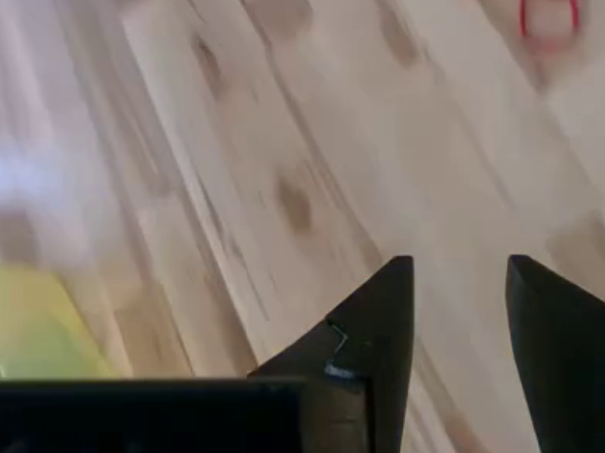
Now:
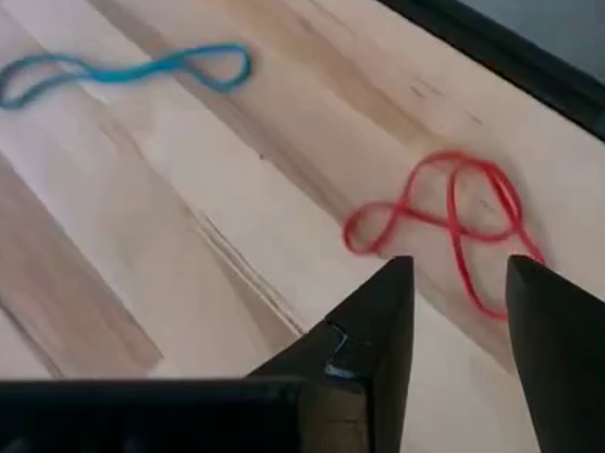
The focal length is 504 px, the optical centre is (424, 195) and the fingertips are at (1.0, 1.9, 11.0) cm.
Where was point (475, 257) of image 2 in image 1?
[536, 5]
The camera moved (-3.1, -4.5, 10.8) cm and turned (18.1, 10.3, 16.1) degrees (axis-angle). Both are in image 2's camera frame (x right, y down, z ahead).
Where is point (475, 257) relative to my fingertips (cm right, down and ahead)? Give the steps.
In image 1: (536, 5)
Lens distortion: small
Corrected for the turn = (536, 5) rotated by (-18.1, -10.3, -16.1) degrees = (409, 163)
Shift in y = 163 - 257 = -94 px
Pixels from centre = 163 - 195 = -32 px
Depth = (focal length × move down - pixels from centre × move ahead) / shift = (504 × (-4.5) - (-32) × 10.8) / (-94) = (-2268 - (-345.6)) / (-94) = -1922.4 / (-94) = 20.5 cm
Right of the camera = (x - centre x) × depth / focal length = (475 - 424) × 20.5 / 504 = 2.1 cm
Down from the camera = (y - centre y) × depth / focal length = (257 - 195) × 20.5 / 504 = 2.5 cm
Offset = (right, down, depth) - fingertips = (2.1, 2.5, 20.5) - (1.0, 1.9, 11.0) = (1.1, 0.6, 9.5) cm
Would the fingertips close on that exact spot? no
